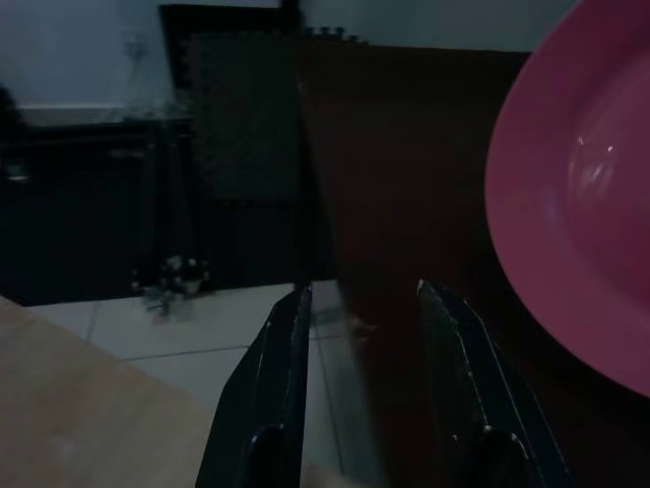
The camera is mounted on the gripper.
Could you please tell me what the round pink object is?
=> It looks like a pink plate.
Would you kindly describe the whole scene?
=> This is a dark indoor view with two black gripper fingers reaching up from the bottom edge. A pink plate, partly cut off by the frame, rests on a dark reddish-brown surface on the right. On the left are a light tan surface, pale floor tiles, and dark mats or panels near a pale wall, one of them with interlocking edges.
Compare the depth of the spot at column 271, row 389 and the plate located at column 579, row 194. Which is farther?
=> The plate located at column 579, row 194
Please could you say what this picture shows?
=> It shows a dimly lit room seen past two dark gripper fingers, with a pink plate on a dark brown surface at the right and a pale tiled floor below.
